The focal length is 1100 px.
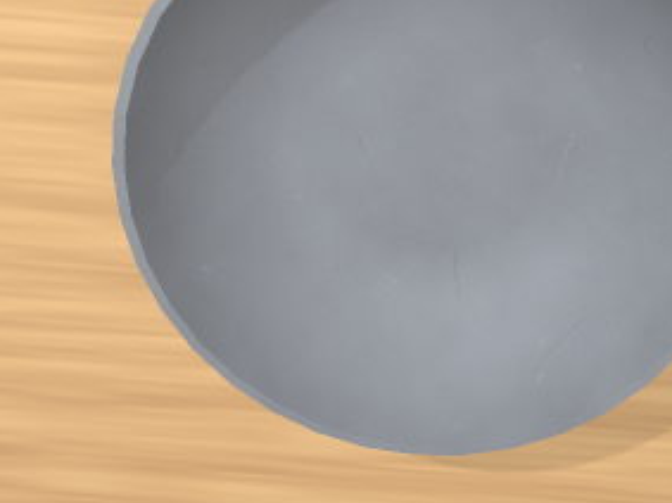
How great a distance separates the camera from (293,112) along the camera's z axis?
1.000 feet

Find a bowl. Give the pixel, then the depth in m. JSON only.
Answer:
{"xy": [433, 155], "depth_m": 0.304}

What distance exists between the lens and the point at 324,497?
366 mm

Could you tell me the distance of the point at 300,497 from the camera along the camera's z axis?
36.7 centimetres

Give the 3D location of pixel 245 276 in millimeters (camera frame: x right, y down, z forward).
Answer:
(-25, 7, 313)

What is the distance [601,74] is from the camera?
0.28 metres

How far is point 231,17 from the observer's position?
0.28 m

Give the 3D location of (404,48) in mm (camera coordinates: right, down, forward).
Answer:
(19, -54, 292)

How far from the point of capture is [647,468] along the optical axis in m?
0.34

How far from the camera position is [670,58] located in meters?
0.27

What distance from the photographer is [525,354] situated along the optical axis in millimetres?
312
